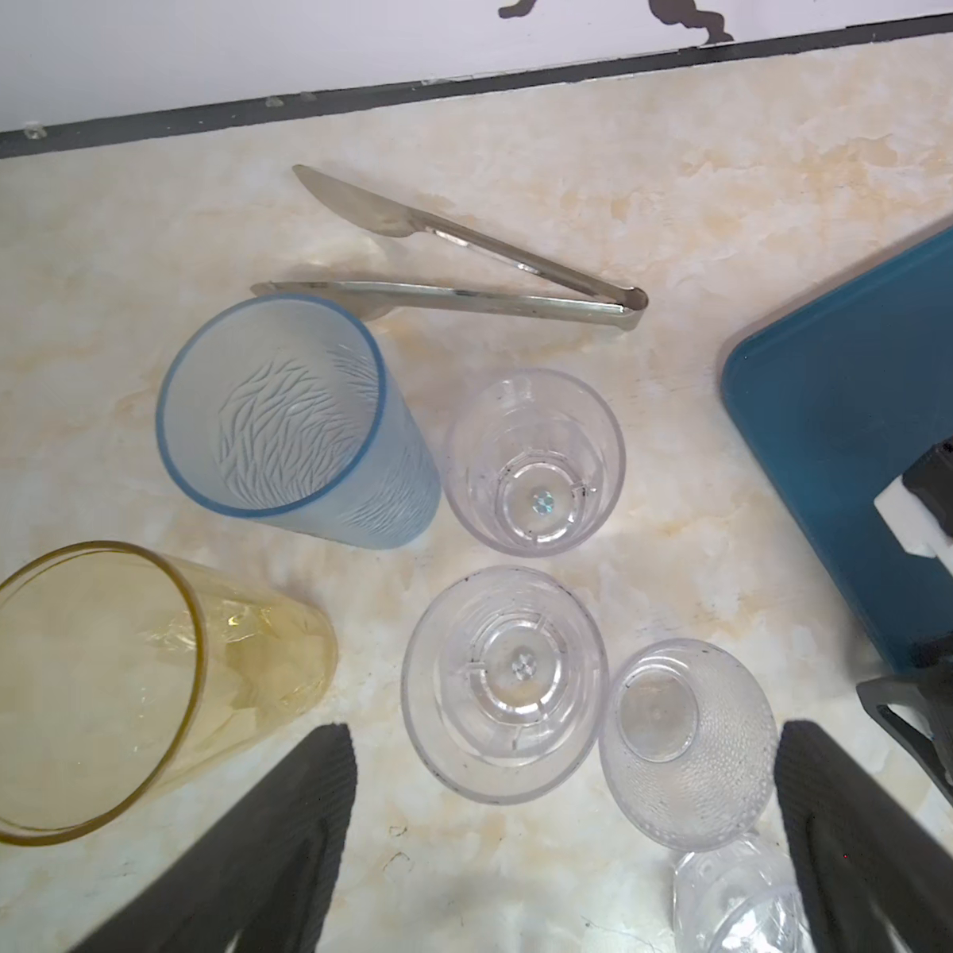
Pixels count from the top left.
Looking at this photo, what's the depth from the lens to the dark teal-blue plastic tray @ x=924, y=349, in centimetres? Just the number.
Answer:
34.6
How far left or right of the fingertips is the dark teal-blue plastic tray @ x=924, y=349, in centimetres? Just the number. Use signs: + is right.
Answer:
+23.8
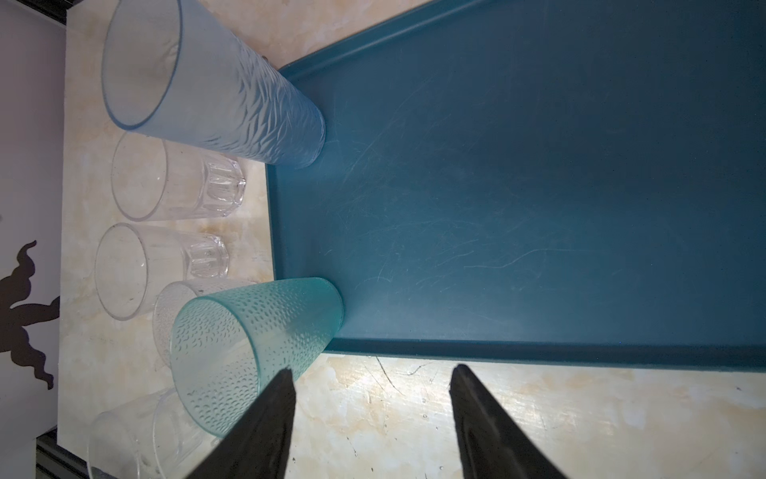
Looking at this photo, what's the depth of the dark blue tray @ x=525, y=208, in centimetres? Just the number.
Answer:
20.4
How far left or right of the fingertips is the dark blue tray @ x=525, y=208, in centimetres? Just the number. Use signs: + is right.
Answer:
+11.4
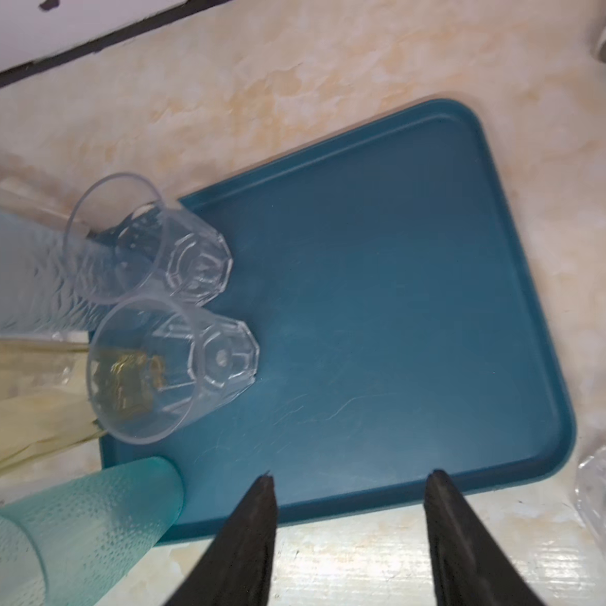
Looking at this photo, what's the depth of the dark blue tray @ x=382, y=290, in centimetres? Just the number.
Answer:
27.9
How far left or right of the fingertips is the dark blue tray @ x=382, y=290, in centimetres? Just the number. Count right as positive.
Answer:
+2.3
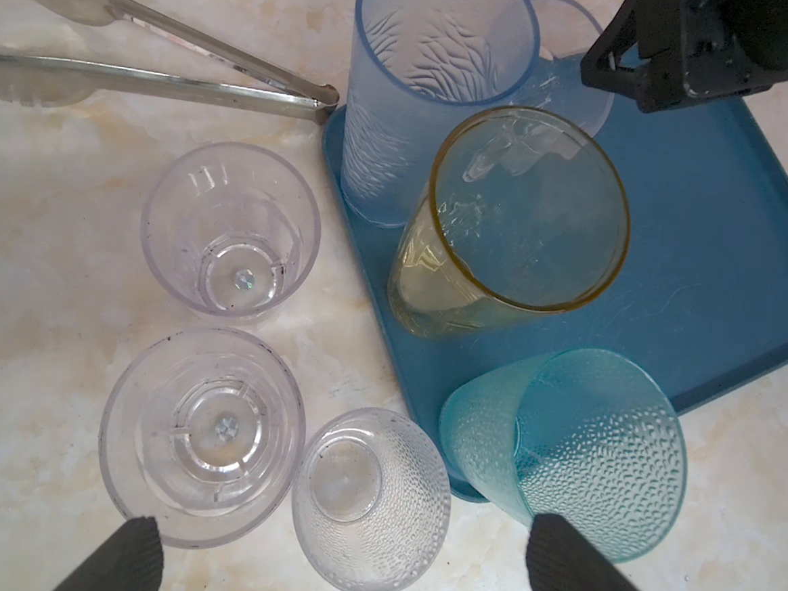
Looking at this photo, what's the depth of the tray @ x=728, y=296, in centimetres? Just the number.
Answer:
35.5
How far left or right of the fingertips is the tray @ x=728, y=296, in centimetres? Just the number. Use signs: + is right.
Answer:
+30.4
